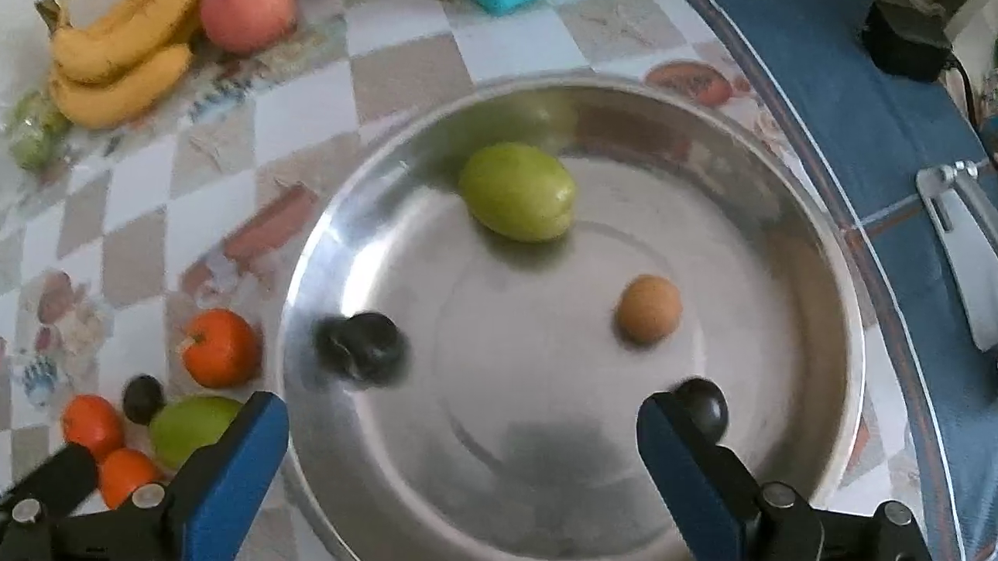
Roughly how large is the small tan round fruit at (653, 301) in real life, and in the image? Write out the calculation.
Physical size ≈ 2.7 cm
Opposite edges: (637, 343), (663, 277)
Apparent size = √((663 - 637)² + (343 - 277)²) = 71 px
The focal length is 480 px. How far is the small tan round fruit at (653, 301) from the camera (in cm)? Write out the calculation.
Depth = focal length × physical size / apparent size = 480 × 2.7 / 71 = 18.3 cm
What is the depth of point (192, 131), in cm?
28.4
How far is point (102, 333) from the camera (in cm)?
24.0
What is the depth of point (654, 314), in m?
0.168
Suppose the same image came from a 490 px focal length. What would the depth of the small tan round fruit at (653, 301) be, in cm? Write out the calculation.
Depth = focal length × physical size / apparent size = 490 × 2.7 / 71 = 18.6 cm
